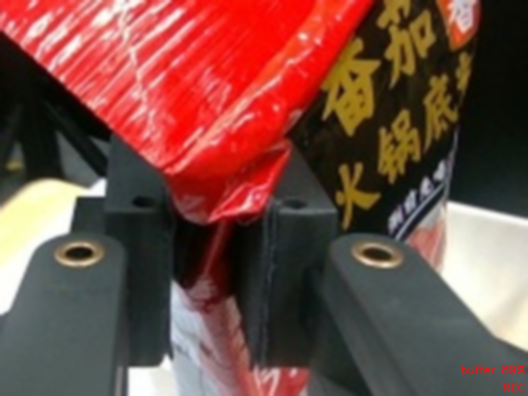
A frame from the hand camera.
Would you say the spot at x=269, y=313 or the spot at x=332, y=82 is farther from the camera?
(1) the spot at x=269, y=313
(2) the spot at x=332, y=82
(2) the spot at x=332, y=82
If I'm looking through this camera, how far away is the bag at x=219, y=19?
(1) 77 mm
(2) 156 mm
(1) 77 mm
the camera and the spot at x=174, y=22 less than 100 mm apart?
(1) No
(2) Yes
(2) Yes
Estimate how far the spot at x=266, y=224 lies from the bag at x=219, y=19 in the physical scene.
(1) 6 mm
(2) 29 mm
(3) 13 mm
(2) 29 mm
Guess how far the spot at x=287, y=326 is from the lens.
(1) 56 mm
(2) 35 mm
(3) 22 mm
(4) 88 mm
(4) 88 mm
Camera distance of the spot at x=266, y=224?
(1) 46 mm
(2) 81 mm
(2) 81 mm
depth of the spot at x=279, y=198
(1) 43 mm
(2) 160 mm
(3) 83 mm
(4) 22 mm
(3) 83 mm
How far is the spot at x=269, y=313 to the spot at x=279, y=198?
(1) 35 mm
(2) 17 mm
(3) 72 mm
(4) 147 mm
(2) 17 mm
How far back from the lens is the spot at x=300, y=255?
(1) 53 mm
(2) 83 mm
(2) 83 mm
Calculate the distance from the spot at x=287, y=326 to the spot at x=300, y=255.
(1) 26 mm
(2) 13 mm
(2) 13 mm
